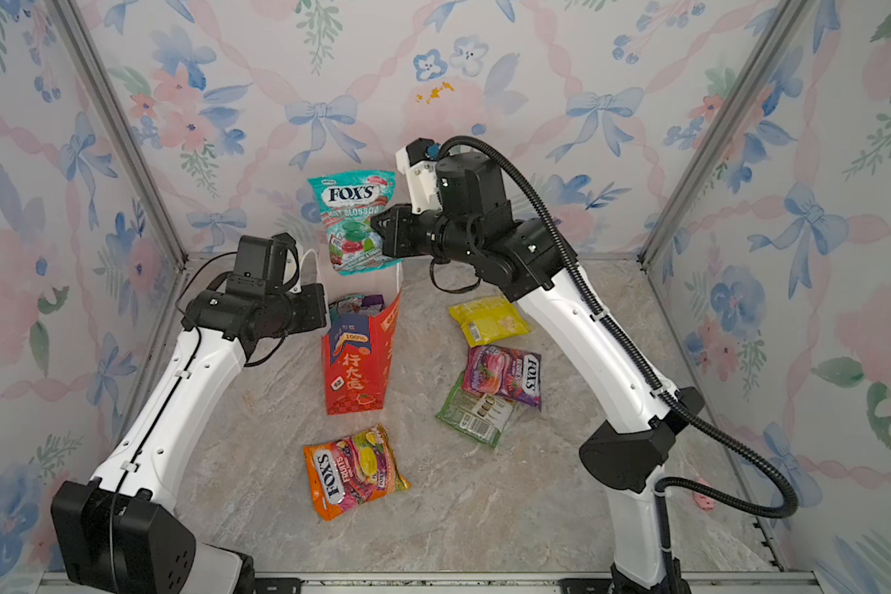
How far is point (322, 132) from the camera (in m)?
1.018
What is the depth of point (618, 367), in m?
0.492
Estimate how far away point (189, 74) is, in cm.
91.9
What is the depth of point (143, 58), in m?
0.892
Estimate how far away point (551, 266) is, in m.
0.505
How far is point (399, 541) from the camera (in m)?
0.816
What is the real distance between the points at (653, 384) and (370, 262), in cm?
41.7
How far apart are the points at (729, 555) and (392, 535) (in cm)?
55.2
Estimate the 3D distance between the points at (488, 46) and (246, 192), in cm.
59.5
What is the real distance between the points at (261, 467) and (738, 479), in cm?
89.7
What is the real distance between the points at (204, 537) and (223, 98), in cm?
80.4
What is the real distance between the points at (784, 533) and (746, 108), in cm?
77.2
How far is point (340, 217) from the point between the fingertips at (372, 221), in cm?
6.0
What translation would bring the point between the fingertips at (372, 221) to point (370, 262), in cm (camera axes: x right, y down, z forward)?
-0.4, 5.5, 4.4
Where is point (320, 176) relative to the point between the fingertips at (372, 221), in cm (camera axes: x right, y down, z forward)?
-8.0, -7.3, 2.8
